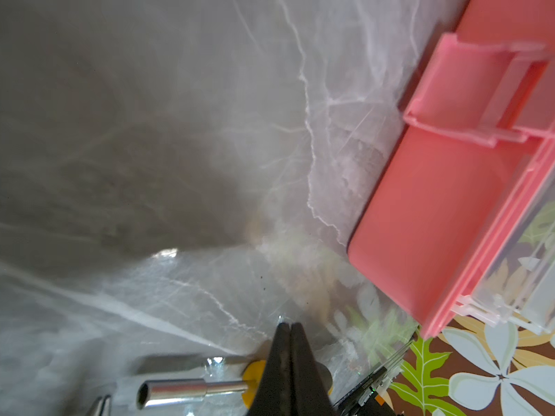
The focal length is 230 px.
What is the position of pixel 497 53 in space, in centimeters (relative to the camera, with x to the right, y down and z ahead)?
(11.8, -7.7, 11.7)

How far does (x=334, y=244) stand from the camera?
0.17 m

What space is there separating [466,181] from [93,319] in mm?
183

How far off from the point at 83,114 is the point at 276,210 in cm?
8.0

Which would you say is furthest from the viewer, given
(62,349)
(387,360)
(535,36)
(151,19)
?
(387,360)

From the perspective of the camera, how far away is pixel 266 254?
129mm

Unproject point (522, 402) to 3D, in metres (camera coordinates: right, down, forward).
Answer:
(0.561, 0.415, 0.508)

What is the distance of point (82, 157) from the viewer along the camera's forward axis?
66 mm

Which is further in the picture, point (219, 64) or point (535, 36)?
point (535, 36)

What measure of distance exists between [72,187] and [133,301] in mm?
47

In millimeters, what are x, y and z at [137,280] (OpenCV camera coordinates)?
(-52, 26, 91)

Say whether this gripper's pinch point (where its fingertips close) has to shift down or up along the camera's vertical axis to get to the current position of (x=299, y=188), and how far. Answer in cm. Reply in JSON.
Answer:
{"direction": "up", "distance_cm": 6.0}

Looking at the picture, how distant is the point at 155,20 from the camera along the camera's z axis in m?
0.06

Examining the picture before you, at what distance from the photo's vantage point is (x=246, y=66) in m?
0.08

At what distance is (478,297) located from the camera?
194 mm

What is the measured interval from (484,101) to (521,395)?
2.461 ft

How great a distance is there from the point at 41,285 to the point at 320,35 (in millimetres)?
125

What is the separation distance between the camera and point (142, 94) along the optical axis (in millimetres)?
68

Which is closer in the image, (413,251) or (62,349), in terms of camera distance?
(62,349)

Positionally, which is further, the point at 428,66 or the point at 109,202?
the point at 428,66

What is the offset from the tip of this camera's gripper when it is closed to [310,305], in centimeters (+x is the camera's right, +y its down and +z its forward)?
(2.3, 2.3, 9.2)

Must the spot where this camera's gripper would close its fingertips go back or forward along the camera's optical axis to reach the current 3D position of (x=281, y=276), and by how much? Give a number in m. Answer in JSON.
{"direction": "forward", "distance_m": 0.051}

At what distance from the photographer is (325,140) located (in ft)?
0.39

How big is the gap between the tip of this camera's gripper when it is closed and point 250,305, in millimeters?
49

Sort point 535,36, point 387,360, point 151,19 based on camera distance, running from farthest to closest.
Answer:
point 387,360
point 535,36
point 151,19

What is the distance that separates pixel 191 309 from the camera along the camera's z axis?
11.3cm

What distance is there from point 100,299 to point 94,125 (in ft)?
0.19
